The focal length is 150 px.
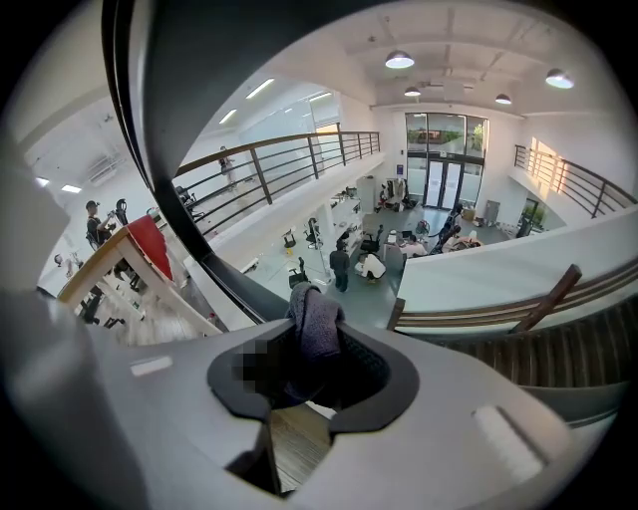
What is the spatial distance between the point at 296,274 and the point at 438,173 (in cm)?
706.9

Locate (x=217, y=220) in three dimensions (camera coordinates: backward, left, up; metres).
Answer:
(-1.545, 1.147, 0.352)

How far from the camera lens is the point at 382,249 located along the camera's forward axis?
15.010 ft

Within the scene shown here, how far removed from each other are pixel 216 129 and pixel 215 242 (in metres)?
6.785

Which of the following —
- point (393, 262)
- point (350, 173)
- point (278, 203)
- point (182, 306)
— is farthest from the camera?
point (393, 262)

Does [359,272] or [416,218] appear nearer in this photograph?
[359,272]

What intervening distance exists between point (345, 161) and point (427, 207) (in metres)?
5.234

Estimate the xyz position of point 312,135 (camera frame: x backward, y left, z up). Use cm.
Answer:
(-233.2, 8.6, 207.1)

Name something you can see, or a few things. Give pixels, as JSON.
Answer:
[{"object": "grey cloth", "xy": [316, 321]}]

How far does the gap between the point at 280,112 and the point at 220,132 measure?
307.6cm

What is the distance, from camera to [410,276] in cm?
175.1

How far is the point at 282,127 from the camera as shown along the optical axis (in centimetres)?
432.0

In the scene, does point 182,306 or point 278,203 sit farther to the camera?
point 278,203

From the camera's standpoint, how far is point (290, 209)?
6.932ft

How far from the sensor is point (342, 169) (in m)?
3.257

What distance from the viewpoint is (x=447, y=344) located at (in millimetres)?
1910

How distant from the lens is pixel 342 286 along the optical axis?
3862 mm

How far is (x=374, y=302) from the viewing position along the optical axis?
3.485 m
